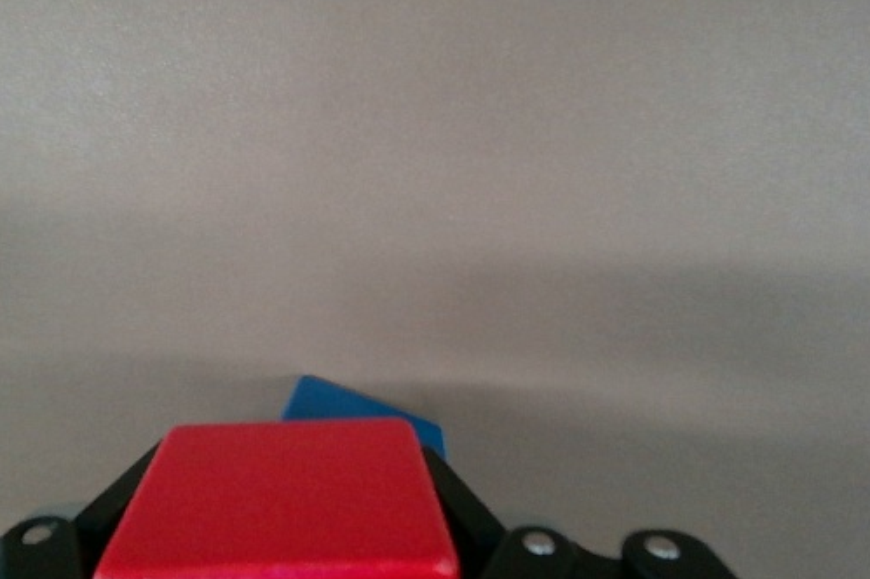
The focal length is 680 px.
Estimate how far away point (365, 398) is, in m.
0.22
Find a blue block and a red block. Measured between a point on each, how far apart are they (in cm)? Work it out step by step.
Blue block: at (316, 400), depth ~ 21.7 cm
Red block: at (281, 531), depth ~ 10.5 cm
Difference in the image plane ~ 0.9 cm
Depth difference = 21.7 - 10.5 = 11.2 cm
Total distance = sqrt(difference in the image plane**2 + depth difference**2) = sqrt(0.9**2 + 11.2**2) = 11.2 cm
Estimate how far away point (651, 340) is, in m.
0.21
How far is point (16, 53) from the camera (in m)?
0.23
